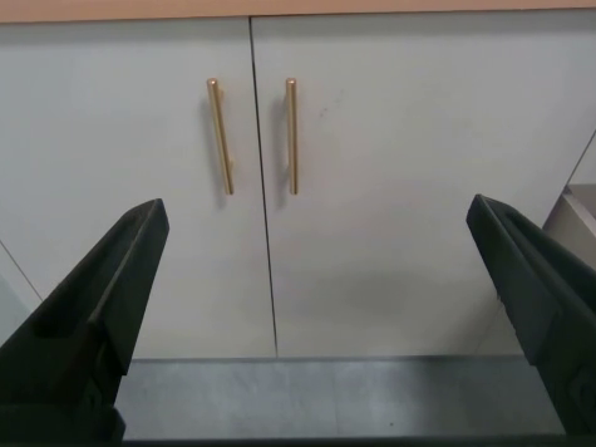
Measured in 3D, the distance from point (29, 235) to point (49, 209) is seven centimetres.
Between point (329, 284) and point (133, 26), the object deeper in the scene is point (329, 284).
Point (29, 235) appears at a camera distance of fifty-seven centimetres.
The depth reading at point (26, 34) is thirty-eight centimetres.
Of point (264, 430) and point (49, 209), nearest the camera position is point (49, 209).
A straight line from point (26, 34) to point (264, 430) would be seventy-seven centimetres long.
